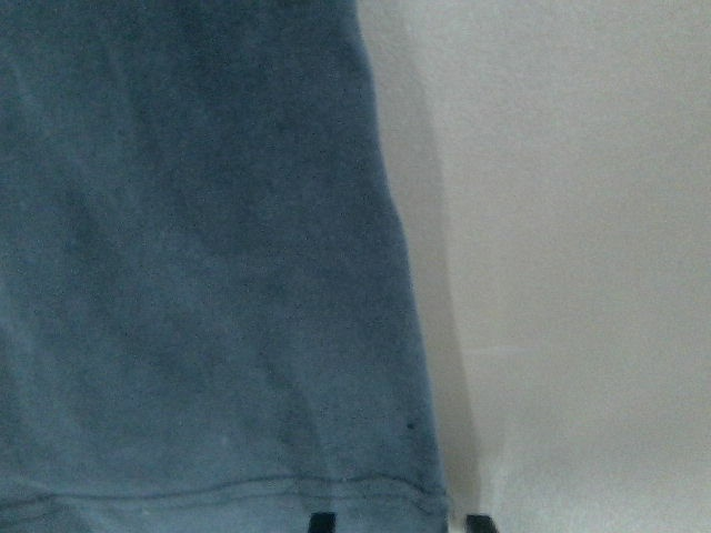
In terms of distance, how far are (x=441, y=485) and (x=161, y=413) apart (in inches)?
3.42

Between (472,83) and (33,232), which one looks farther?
(33,232)

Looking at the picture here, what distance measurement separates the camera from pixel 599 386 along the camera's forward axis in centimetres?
14.1

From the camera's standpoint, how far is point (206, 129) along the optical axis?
5.43 inches

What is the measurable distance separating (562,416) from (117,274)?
0.134 meters

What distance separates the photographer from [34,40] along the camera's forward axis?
139 mm

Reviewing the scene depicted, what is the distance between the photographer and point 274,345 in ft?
0.486

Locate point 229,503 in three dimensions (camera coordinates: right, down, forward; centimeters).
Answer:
(-4.0, 7.5, 16.1)

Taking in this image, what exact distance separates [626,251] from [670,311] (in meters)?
0.020

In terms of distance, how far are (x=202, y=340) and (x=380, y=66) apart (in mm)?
91

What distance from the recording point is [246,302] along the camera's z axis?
14.7 cm

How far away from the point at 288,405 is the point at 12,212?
0.319ft

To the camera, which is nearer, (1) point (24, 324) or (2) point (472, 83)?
(2) point (472, 83)

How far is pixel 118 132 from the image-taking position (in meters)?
0.142

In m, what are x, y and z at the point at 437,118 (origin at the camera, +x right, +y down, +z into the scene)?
(0.020, -0.037, 0.131)

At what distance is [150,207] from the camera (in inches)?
5.71

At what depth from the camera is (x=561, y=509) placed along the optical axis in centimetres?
15.1

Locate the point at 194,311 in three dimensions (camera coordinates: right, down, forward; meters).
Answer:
(-0.047, 0.014, 0.150)

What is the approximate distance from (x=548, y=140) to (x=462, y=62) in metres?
0.029

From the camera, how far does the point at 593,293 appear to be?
0.135 metres

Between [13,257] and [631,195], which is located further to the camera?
[13,257]
